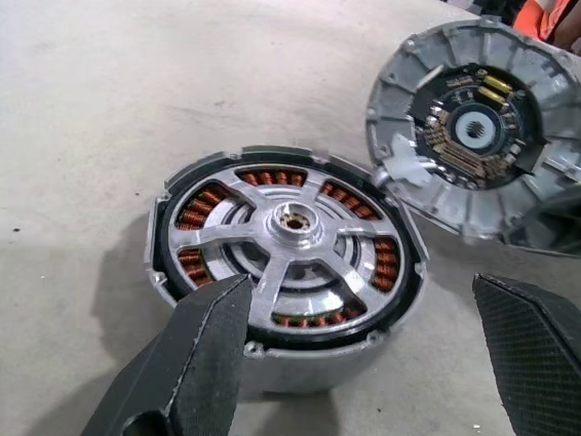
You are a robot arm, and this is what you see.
Input: Would you mind estimating how wide the lid at x=479, y=130 is?
1. 83 mm 2. 37 mm 3. 55 mm
Output: 1.
